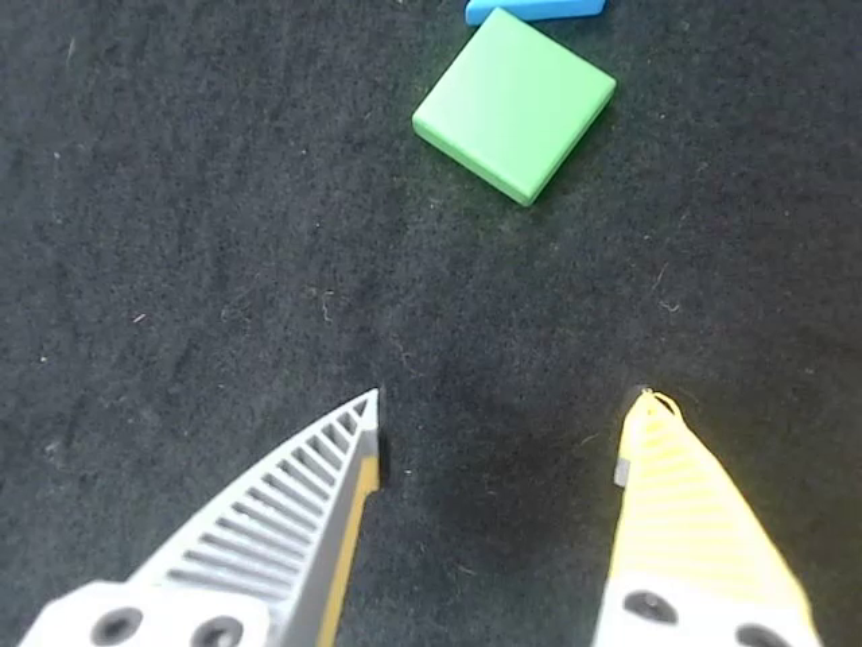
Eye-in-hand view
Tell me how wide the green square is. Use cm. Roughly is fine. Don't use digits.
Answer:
Four centimetres
